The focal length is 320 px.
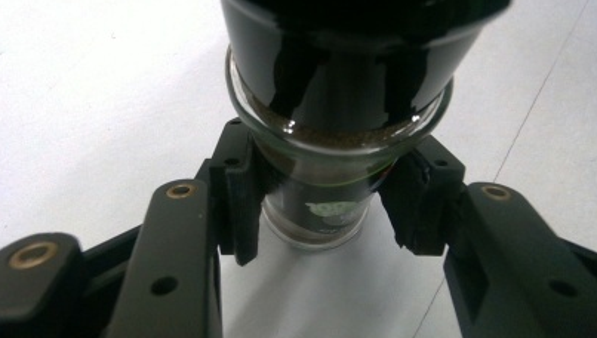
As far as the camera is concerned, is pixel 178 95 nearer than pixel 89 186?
No

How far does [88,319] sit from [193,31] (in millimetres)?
159

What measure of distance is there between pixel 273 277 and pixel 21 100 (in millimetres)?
143

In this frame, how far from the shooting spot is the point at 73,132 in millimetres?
142

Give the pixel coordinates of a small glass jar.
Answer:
(319, 178)

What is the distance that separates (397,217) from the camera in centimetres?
7.4

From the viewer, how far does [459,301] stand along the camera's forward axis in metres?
0.055

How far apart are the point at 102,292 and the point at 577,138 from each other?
0.603ft

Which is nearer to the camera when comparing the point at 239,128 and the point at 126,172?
the point at 239,128

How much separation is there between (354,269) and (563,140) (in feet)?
0.368

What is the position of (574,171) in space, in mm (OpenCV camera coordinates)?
(117, 1, 135)

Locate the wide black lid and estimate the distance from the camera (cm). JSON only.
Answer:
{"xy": [348, 45], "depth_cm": 3.0}

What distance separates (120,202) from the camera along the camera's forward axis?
0.128 metres

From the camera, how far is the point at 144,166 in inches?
5.31

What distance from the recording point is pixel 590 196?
0.428 feet

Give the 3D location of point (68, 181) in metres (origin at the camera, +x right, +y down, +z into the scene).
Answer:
(-0.094, 0.005, 0.131)

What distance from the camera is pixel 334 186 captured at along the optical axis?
61 mm

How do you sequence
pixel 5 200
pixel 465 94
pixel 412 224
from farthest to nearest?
pixel 465 94 → pixel 5 200 → pixel 412 224

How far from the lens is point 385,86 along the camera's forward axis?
37 mm
